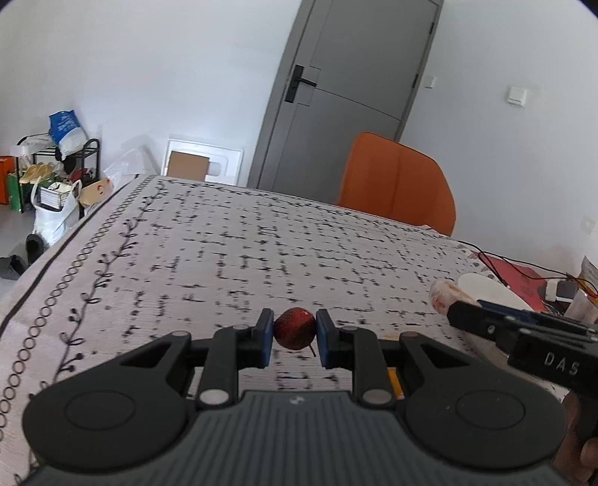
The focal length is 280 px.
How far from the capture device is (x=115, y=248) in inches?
9.33

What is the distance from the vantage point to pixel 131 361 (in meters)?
0.07

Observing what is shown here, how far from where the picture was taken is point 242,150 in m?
1.57

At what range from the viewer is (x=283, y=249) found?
32.9 cm

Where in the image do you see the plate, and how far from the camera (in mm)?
(486, 286), 347 mm

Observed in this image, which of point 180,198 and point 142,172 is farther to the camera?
point 142,172

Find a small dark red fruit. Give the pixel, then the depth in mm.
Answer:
[294,328], 129 mm

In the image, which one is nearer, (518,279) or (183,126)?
(518,279)

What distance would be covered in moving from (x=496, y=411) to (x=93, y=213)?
1.265 feet

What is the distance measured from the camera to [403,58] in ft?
4.55

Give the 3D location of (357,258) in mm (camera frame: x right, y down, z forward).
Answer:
(81, 11, 363)

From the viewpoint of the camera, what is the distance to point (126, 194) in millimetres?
334

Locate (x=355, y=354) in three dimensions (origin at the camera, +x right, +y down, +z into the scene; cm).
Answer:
(1.9, 3.3, 8.3)

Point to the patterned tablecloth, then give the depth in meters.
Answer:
(224, 254), 0.284 meters

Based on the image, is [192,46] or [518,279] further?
[192,46]

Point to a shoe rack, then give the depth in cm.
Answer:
(91, 150), 125.5 cm

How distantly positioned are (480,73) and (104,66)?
2117 millimetres

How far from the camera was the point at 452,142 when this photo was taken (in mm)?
1212

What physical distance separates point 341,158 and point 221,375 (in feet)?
5.81

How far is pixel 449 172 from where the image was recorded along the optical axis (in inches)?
48.56

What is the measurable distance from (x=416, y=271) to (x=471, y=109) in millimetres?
1237
